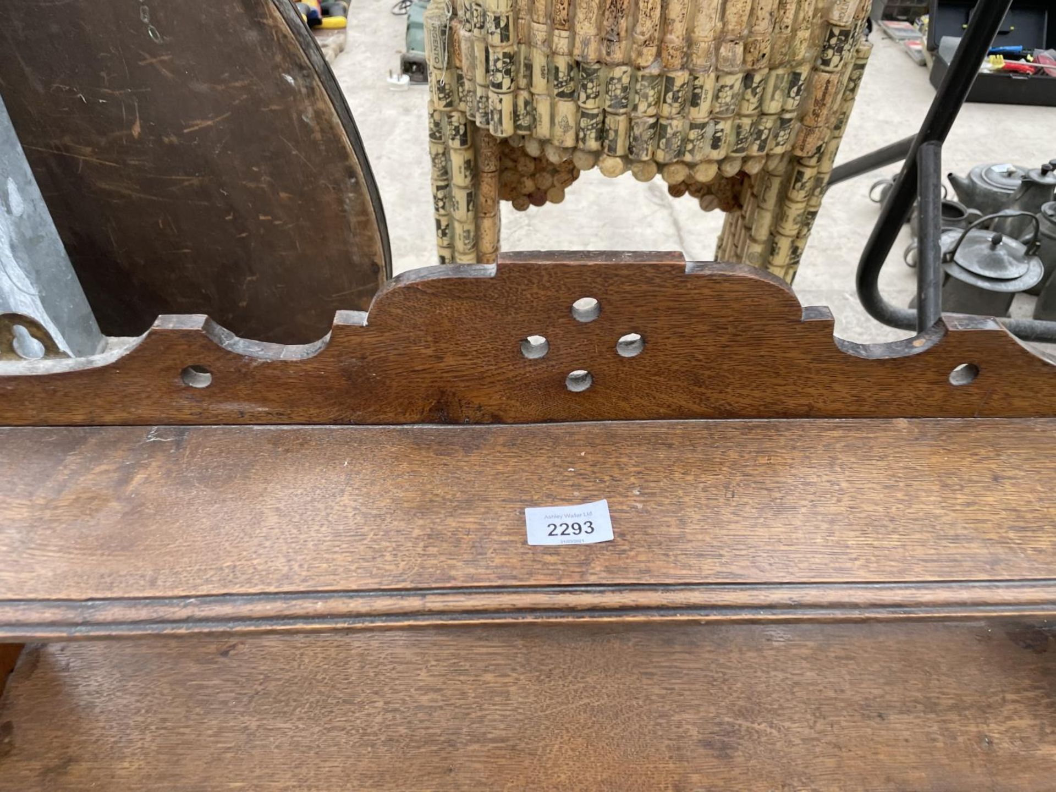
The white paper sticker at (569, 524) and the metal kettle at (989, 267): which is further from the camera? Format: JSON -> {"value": "metal kettle"}
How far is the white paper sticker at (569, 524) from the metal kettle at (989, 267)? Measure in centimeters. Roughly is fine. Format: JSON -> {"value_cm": 107}
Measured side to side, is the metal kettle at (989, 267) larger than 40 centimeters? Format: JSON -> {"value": false}
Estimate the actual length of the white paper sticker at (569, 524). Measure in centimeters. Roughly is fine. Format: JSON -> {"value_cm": 7}
